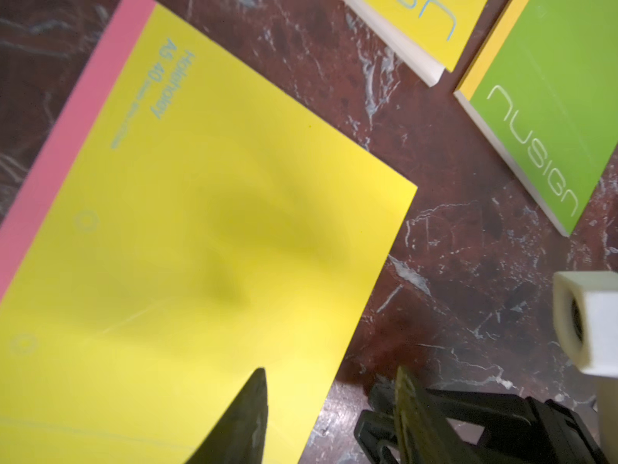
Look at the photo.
Operator: If I wanted my jaws lined up with the green cover at (x=577, y=58), how far would I slide sideways? (Unit: centimetres)
Robot: Right by 18.2 cm.
Operator: Is the yellow notebook at (x=185, y=258) less than 3 cm away from the gripper tips or not? Write 1 for yes and 0 for no.
Robot: 0
Operator: Please find the distance between the yellow cover at (x=438, y=23) and the gripper's fingertips. (Unit: centimetres)
Robot: 16.6 cm.
Operator: Please estimate how far the green cover at (x=577, y=58) lies ahead of the gripper tips along its pointing axis. (Unit: centimetres)
Robot: 16.2 cm.
